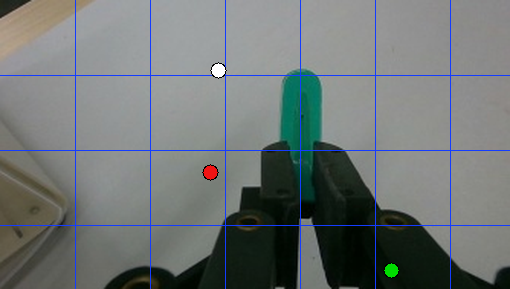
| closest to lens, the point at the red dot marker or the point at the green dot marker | point at the green dot marker |
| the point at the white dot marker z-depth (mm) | 236 |
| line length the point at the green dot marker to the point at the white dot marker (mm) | 200 |
